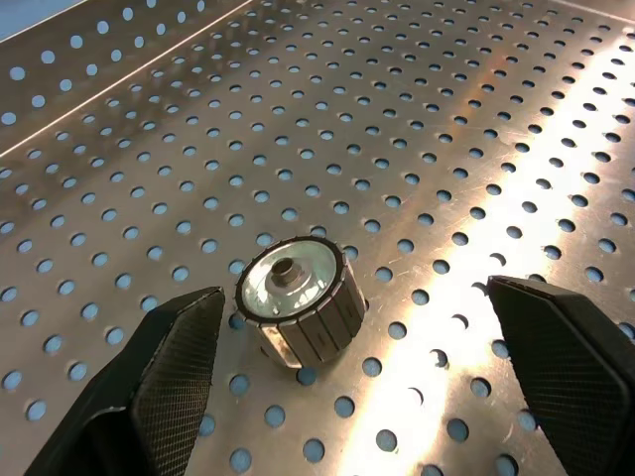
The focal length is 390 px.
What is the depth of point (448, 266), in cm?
15.6
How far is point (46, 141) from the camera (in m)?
0.210
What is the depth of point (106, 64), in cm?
22.9
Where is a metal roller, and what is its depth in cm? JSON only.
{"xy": [299, 293], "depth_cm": 11.5}
